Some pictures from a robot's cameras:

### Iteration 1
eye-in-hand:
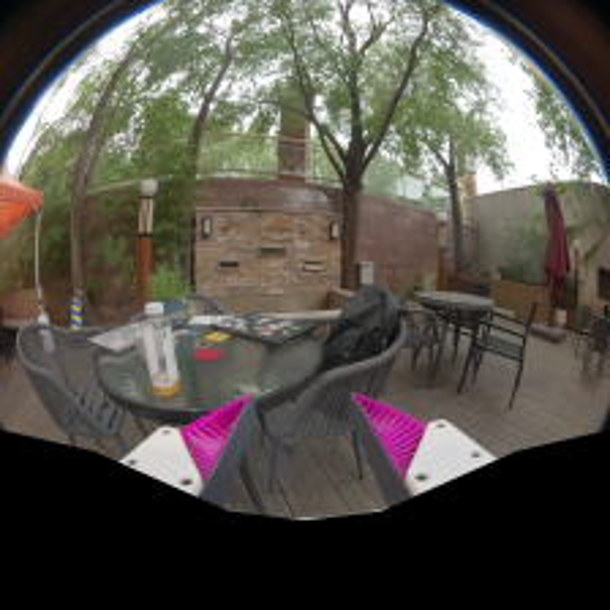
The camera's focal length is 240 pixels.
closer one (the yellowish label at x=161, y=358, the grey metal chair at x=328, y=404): the yellowish label
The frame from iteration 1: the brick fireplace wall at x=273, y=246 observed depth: 375 cm

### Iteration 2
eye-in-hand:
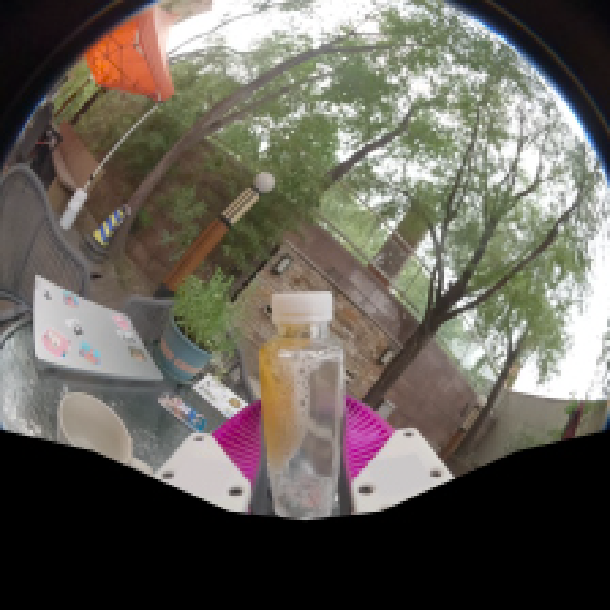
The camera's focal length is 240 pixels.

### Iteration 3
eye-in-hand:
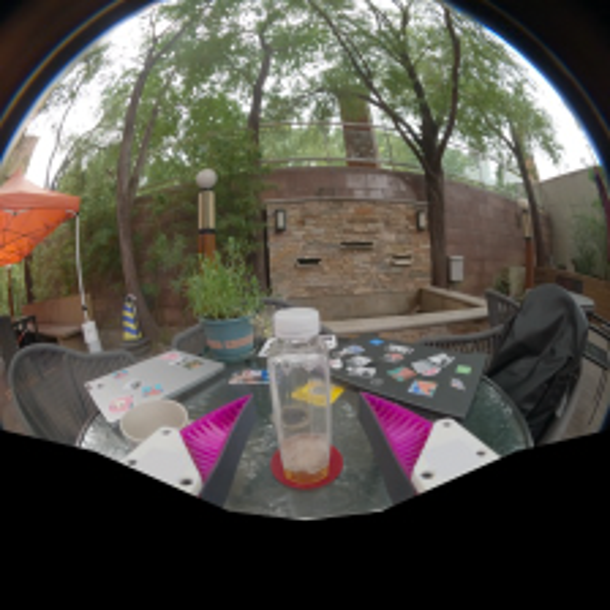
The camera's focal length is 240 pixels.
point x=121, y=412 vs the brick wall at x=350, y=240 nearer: point x=121, y=412
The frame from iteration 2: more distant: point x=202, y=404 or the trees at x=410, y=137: the trees at x=410, y=137
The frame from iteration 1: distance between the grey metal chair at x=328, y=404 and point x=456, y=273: 576 cm
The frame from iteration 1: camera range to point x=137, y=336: 56 cm
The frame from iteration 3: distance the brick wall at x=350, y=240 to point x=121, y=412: 329 cm
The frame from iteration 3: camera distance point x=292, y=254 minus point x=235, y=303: 266 cm
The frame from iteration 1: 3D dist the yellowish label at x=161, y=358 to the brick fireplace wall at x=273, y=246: 351 cm
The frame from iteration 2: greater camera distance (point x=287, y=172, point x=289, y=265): point x=289, y=265
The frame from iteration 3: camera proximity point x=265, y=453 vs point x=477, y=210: point x=265, y=453
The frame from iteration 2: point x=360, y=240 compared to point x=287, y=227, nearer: point x=287, y=227
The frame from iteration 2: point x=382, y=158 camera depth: 294 cm
